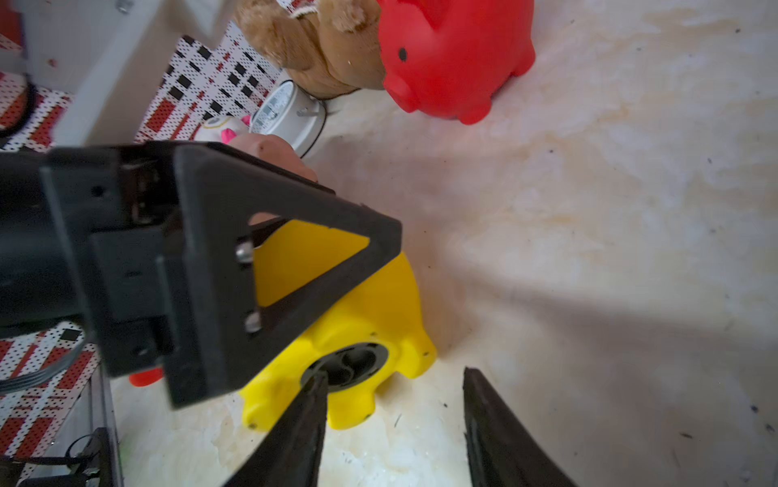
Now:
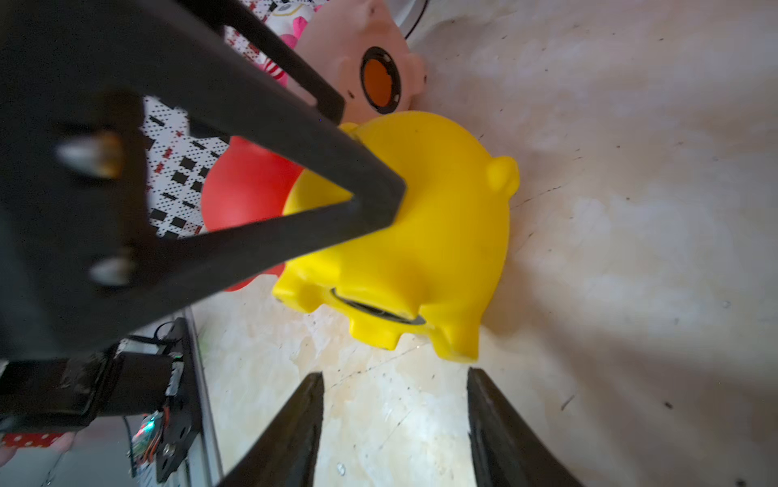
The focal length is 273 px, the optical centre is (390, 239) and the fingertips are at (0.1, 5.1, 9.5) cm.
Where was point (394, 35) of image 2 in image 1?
[287, 158]
